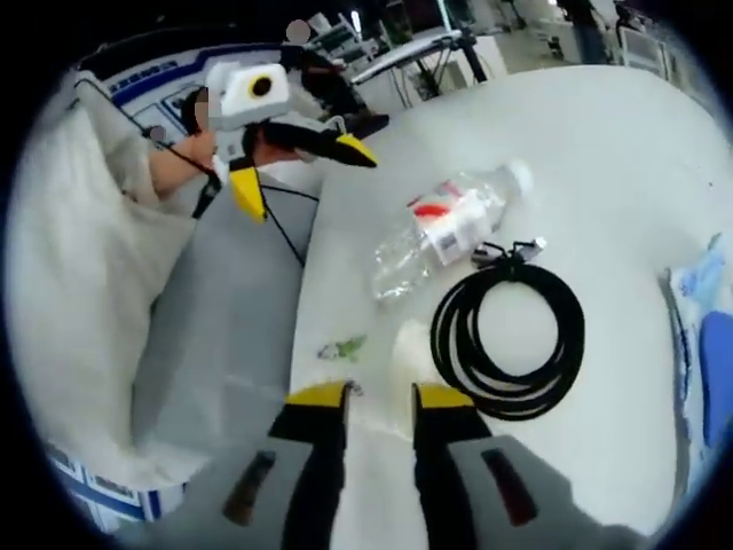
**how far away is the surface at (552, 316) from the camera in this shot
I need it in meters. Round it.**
~0.13 m

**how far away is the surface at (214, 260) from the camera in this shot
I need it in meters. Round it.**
~0.27 m

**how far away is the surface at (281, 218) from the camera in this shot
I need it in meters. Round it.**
~0.37 m

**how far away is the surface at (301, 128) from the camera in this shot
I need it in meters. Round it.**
~0.20 m

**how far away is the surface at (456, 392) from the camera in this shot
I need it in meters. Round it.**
~0.10 m

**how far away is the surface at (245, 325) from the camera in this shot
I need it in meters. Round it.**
~0.27 m

